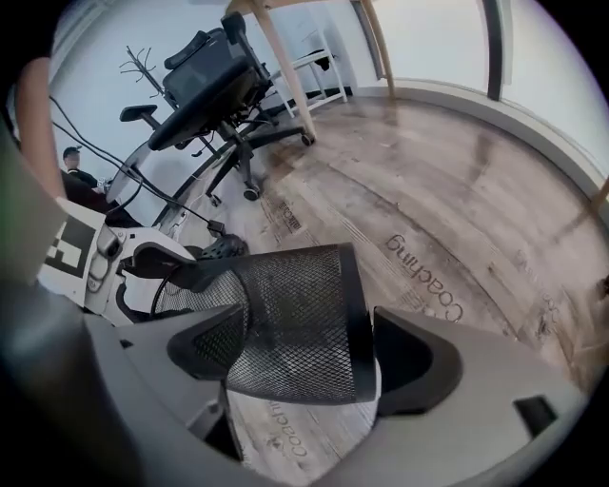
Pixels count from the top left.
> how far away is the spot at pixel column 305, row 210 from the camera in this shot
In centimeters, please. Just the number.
42.6
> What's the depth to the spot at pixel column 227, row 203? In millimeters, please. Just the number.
716
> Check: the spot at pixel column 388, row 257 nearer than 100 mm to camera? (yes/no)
No.
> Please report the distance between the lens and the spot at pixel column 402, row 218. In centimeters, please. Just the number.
28.8
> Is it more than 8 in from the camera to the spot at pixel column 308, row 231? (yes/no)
Yes.
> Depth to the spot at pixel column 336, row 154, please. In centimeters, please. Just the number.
51.0
